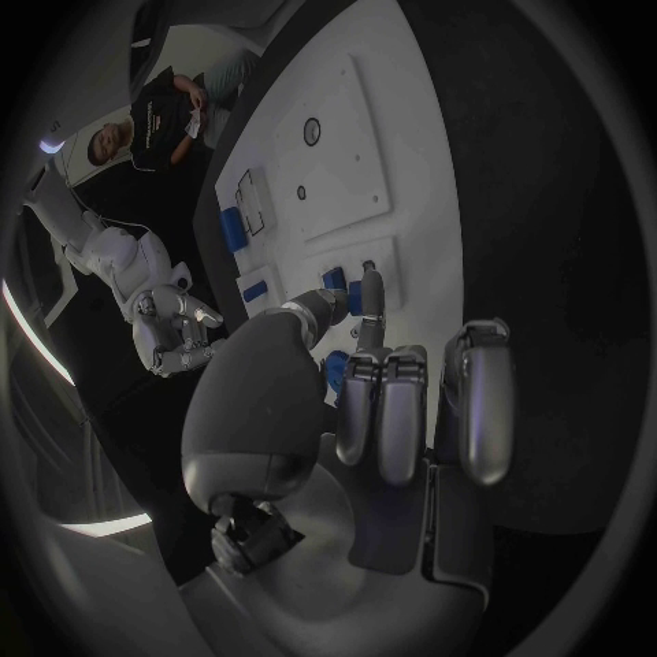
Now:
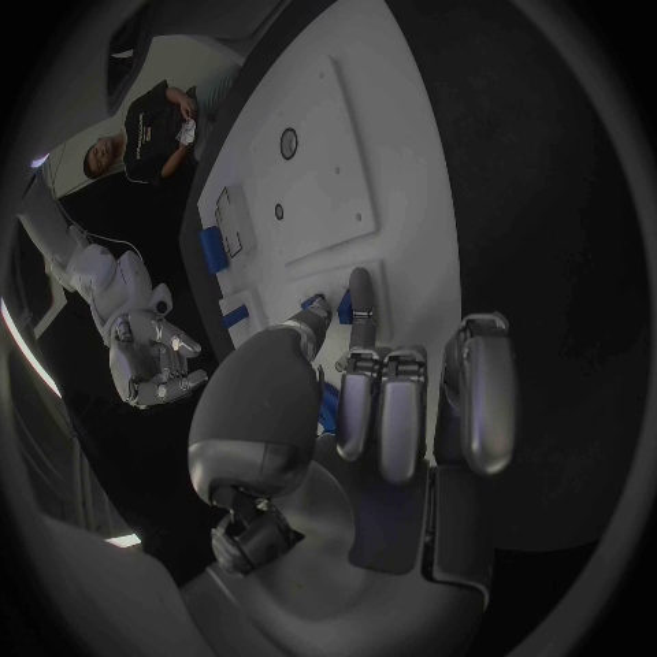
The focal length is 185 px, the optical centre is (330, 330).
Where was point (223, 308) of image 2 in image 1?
[241, 285]
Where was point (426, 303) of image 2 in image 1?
[433, 276]
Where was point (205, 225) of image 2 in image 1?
[224, 206]
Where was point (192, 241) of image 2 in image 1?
[208, 223]
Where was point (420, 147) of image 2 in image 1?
[429, 140]
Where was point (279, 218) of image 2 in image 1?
[302, 198]
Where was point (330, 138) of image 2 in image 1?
[350, 129]
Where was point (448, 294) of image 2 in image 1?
[452, 269]
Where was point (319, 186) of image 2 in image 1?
[340, 171]
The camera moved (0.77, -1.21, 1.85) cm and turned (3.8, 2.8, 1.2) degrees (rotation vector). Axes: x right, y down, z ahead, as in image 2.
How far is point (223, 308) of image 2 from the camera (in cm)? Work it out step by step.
In image 1: (241, 285)
Lens distortion: too large to triangulate
Depth: about 32.1 cm
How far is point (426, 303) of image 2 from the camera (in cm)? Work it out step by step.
In image 1: (433, 276)
Lens distortion: too large to triangulate
Depth: about 11.9 cm
